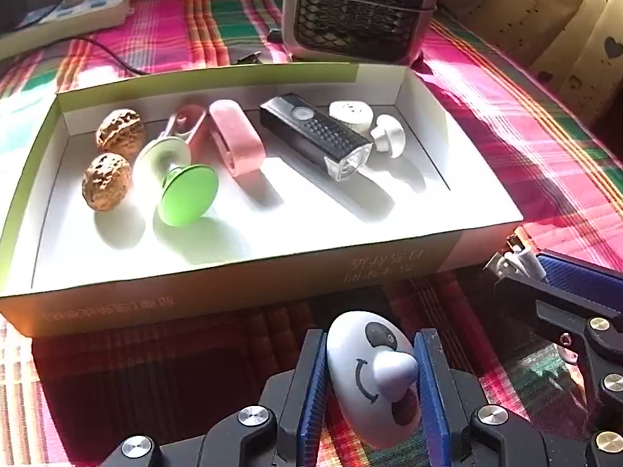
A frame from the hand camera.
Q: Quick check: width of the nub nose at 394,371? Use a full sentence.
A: To fit around the nub nose at 394,371, the fingers should spread 0.5 in.
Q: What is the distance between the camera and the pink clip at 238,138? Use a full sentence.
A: From the lens, the pink clip at 238,138 is about 7.5 in away.
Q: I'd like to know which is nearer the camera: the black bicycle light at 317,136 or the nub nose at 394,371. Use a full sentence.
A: Out of the black bicycle light at 317,136 and the nub nose at 394,371, closest to the camera is the nub nose.
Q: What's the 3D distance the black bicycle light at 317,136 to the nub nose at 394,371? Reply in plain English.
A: Straight-line distance, the black bicycle light at 317,136 to the nub nose at 394,371: 5.5 in.
